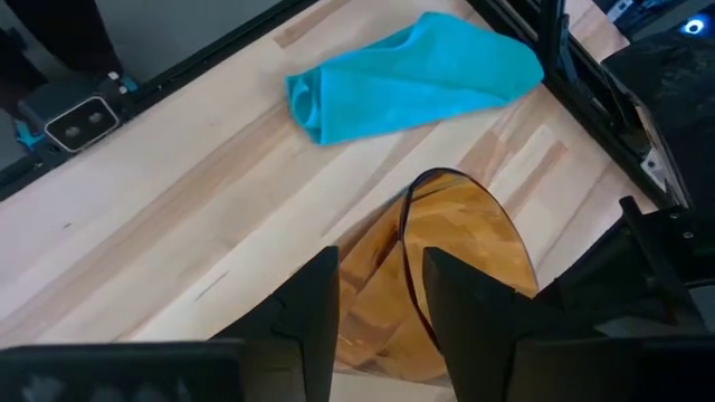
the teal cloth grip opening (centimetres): 11
